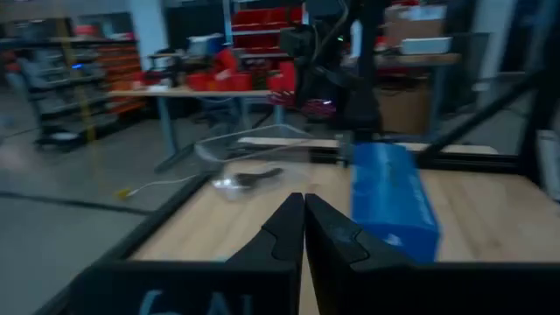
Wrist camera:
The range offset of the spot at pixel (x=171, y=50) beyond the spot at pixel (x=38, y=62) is 1.46 metres.
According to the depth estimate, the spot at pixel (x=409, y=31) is 2.26 metres from the camera.
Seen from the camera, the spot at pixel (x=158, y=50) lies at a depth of 4.82 metres.
